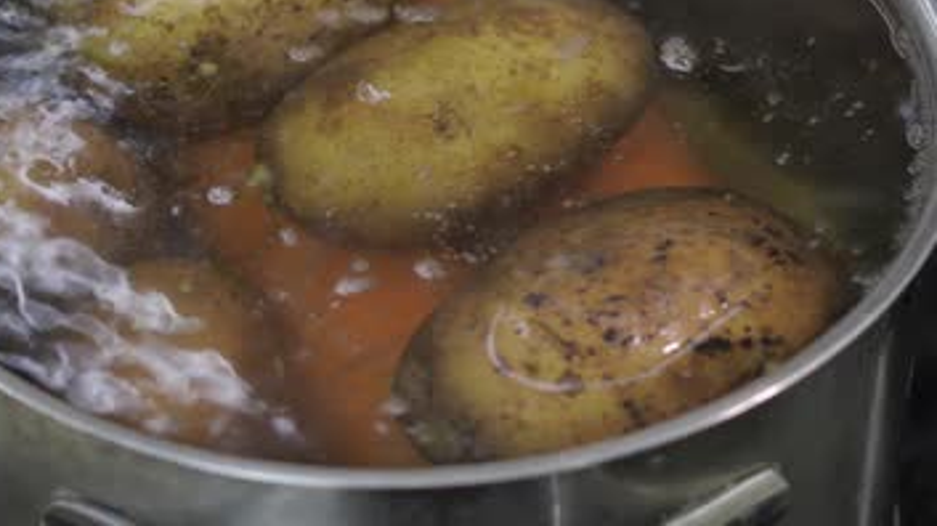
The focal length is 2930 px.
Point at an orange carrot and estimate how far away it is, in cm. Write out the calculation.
Pixel: (319, 301)
Opposite edges: (208, 142), (420, 463)
Span in the image = √((420 − 208)² + (463 − 142)²) = 385 px
Actual span ≈ 7.4 cm
Distance from the camera = focal length × actual span ÷ span in the image = 2930 × 7.4 ÷ 385 = 56.3 cm
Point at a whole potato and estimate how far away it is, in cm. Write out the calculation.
Pixel: (614, 322)
Opposite edges: (402, 397), (826, 253)
Span in the image = √((826 − 402)² + (397 − 253)²) = 448 px
Actual span ≈ 8.2 cm
Distance from the camera = focal length × actual span ÷ span in the image = 2930 × 8.2 ÷ 448 = 53.6 cm
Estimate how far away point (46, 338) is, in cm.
55.6
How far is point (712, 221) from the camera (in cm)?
55.3
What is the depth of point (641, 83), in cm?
58.9
